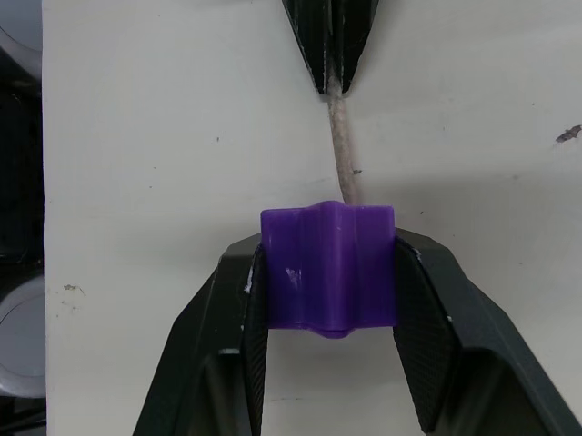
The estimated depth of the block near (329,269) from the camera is 3 in.
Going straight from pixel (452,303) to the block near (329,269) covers 1 in.
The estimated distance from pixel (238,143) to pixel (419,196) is 2 in.
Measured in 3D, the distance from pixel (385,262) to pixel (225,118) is 3 in.
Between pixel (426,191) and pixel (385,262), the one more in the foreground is pixel (385,262).
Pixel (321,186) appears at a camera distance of 4 in.
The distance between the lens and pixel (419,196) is 4 in.
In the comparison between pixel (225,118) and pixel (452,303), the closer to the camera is pixel (452,303).
